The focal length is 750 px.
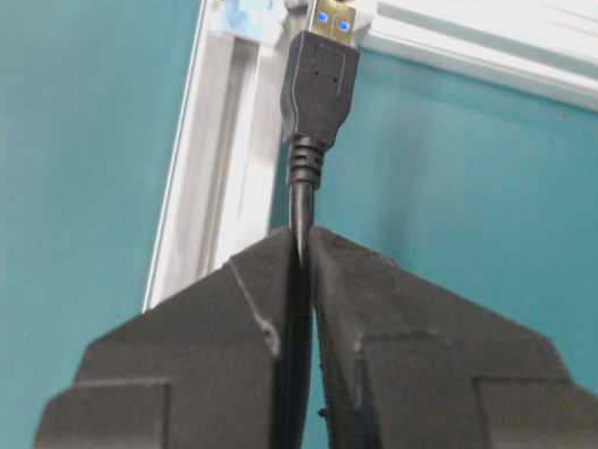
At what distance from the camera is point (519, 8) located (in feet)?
0.864

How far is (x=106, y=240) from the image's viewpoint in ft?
0.728

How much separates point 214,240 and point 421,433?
143mm

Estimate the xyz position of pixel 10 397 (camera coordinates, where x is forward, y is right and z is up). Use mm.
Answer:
(200, -78, -47)

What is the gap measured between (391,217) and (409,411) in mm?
185

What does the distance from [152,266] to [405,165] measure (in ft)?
0.322

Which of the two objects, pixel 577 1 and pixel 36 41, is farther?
pixel 577 1

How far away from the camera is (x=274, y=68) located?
22.7 centimetres

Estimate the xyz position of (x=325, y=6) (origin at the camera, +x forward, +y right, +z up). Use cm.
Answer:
(17.1, 0.6, 5.0)

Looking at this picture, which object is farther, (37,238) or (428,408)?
(37,238)

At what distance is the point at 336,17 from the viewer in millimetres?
171

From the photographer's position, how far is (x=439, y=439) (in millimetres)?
69

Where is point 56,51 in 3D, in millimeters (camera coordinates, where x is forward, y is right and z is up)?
(236, -77, 56)

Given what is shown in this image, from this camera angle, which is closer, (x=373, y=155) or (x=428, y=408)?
(x=428, y=408)

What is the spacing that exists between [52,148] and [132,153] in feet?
0.080

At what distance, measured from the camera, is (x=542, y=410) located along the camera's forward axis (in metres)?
0.072

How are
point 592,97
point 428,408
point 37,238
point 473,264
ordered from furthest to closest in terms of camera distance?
point 592,97 > point 473,264 > point 37,238 > point 428,408

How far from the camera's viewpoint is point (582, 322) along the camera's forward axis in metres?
0.264

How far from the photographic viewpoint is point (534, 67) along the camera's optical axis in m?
0.271

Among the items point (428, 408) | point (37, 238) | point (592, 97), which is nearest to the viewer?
point (428, 408)

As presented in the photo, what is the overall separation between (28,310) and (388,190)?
12.3 cm

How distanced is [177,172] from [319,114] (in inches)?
2.30

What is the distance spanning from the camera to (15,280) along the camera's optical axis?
21.0 centimetres
